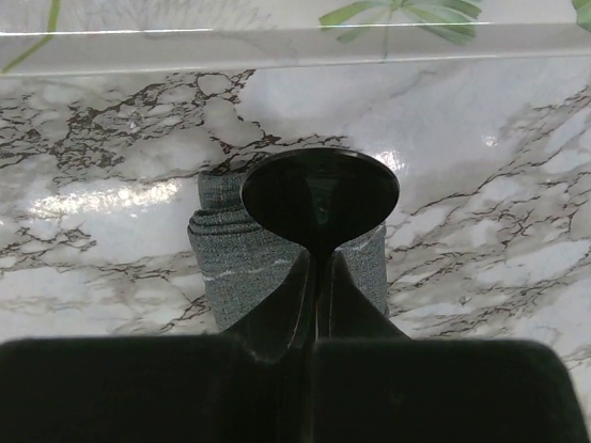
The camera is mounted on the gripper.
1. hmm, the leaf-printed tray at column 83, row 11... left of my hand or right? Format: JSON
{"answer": "left"}
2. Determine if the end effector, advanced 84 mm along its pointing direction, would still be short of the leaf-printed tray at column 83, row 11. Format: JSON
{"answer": false}
